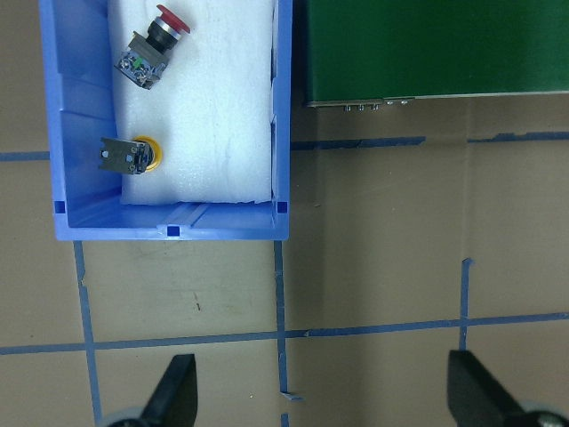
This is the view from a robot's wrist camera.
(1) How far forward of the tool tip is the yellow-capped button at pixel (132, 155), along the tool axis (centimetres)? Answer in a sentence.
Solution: Counting only the direction the gripper points, the yellow-capped button at pixel (132, 155) is ahead of the jaw tips by 23.0 centimetres.
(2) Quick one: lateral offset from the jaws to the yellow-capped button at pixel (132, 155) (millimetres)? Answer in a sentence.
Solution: The lateral move that lines the hand up with the yellow-capped button at pixel (132, 155) is 156 millimetres left.
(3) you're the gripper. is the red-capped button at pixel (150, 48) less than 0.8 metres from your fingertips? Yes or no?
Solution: Yes.
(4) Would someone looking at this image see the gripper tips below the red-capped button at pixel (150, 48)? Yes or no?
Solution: Yes.
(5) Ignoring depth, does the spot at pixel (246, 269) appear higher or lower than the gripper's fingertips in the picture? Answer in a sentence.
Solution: In the picture, the spot at pixel (246, 269) appears higher than the gripper's fingertips.
